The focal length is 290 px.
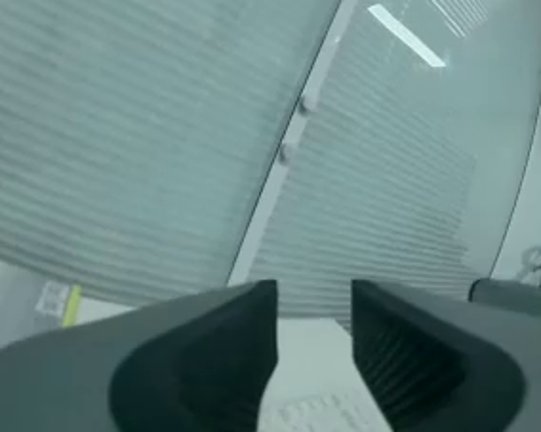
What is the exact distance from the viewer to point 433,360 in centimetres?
6.2

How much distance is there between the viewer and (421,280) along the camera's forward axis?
68.7cm

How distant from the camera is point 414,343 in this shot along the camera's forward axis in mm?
69

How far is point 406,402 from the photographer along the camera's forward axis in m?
0.077

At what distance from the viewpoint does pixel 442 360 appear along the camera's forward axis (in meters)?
0.058
